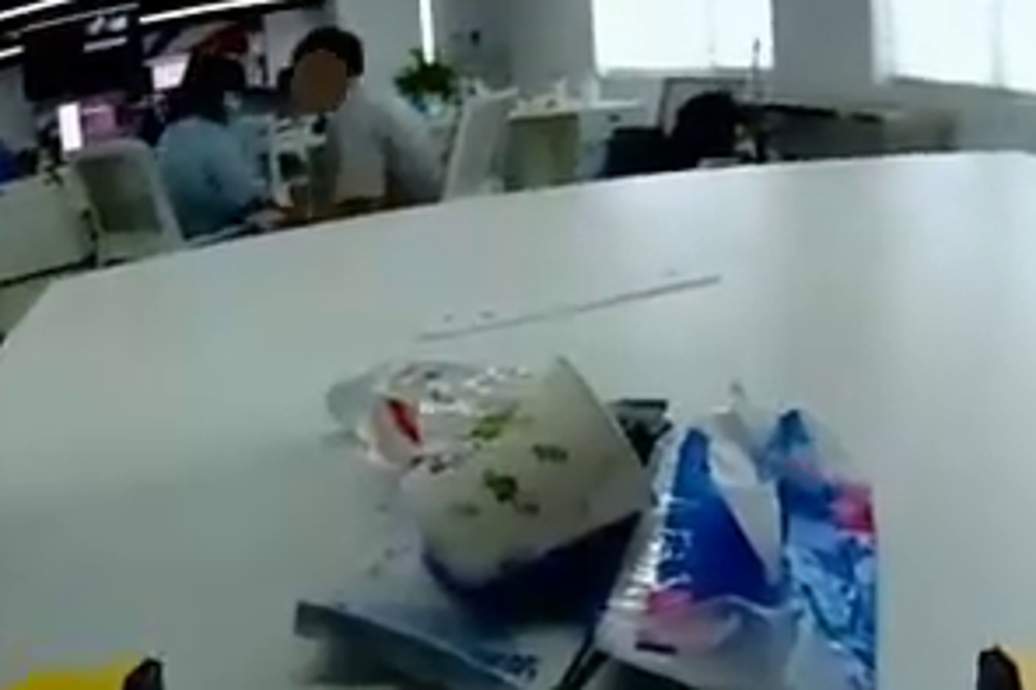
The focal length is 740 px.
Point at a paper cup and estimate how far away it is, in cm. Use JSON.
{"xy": [540, 471], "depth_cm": 26.1}
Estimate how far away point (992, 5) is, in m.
2.17
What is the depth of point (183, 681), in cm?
25.4
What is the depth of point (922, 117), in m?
2.42
